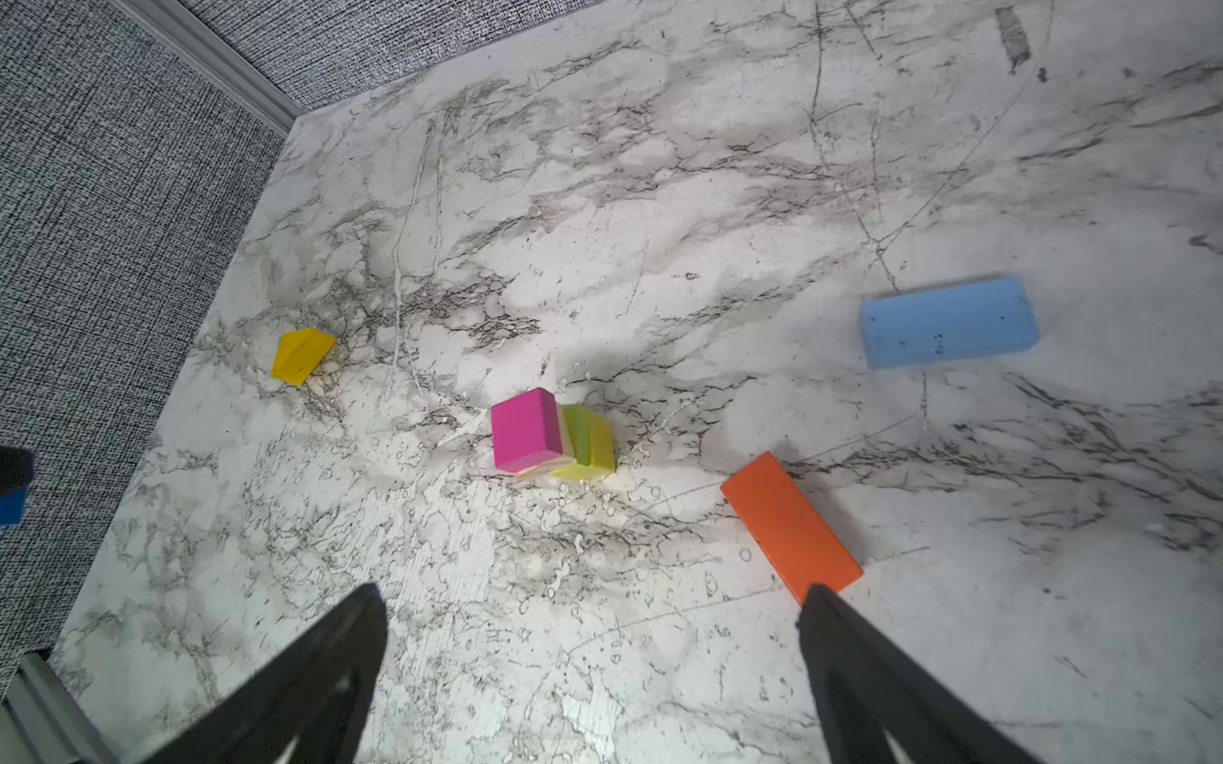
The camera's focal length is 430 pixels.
[request] Taking the blue slab located at (x=974, y=319) as reference, does the magenta cube located at (x=529, y=444) lie to the right or left of it in the picture?
[reply] left
[request] Vertically in the image, from the magenta cube located at (x=529, y=444) to the blue slab located at (x=974, y=319): up or down?
[reply] up
[request] For the orange slab located at (x=800, y=545) to end up horizontally centred in the image, which way sideways does it need to move?
[reply] left
[request] If the blue slab located at (x=974, y=319) were slid to the orange slab located at (x=800, y=545), which way would it move in the image, down or up?
[reply] down
[request] Does the magenta cube located at (x=529, y=444) measure less than 20 millimeters in width? Yes or no?
[reply] no
[request] Is the blue slab located at (x=974, y=319) less than 73 millimeters wide? Yes or no?
[reply] yes
